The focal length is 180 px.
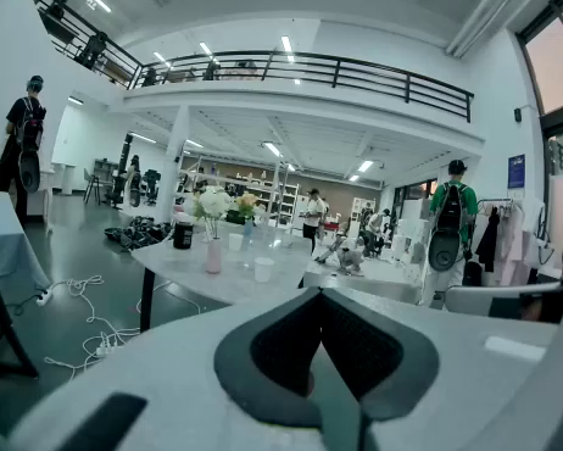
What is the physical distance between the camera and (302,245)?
1329 millimetres

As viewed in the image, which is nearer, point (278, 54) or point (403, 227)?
point (278, 54)

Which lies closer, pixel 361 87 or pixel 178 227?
pixel 178 227

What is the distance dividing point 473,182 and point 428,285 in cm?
223.8

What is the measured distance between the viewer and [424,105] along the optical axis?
2.055m

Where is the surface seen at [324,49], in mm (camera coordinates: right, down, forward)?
(641, -3233, 2415)

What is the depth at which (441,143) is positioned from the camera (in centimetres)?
194.6

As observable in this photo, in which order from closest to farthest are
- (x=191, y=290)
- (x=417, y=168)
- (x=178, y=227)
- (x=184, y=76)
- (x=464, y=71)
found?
(x=191, y=290) → (x=178, y=227) → (x=464, y=71) → (x=184, y=76) → (x=417, y=168)

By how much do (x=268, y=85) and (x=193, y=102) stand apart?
60.27 inches

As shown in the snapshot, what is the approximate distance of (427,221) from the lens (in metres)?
2.666

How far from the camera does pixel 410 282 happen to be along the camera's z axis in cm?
305.3

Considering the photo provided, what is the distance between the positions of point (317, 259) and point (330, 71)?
3728 millimetres

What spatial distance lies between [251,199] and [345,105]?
2.182 meters

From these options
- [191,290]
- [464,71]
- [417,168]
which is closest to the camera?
[191,290]

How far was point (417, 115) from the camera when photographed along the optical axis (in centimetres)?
191.4

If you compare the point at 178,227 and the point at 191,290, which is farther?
the point at 178,227

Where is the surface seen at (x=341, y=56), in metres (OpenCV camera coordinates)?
(0.945, -3.016, 2.347)

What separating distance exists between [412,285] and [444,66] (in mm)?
4384

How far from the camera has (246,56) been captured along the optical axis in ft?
9.101

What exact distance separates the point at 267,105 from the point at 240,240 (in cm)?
253.7

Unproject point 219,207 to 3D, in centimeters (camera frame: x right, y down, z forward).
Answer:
(-19.2, -5.2, 57.5)

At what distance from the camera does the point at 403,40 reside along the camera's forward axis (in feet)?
6.458

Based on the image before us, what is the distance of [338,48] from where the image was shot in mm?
2346
